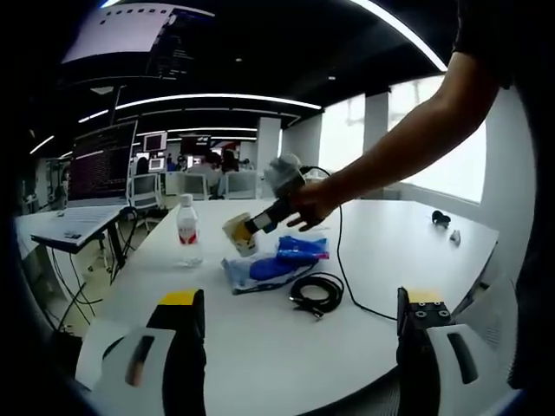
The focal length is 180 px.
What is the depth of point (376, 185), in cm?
27.8
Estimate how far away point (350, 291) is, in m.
0.36
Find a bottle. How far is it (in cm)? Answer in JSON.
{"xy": [187, 221], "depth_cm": 36.8}
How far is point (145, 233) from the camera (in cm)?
209.2
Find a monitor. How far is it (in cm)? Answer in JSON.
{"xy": [153, 142], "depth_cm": 243.3}
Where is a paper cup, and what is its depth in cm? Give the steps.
Pixel: (241, 238)
Opposite edges: (234, 217), (252, 254)
Span in the image = √((252 - 234)² + (254 - 217)²) = 41 px
Actual span ≈ 8.9 cm
Distance from the camera = focal length · actual span / span in the image = 180 · 8.9 / 41 = 39.1 cm
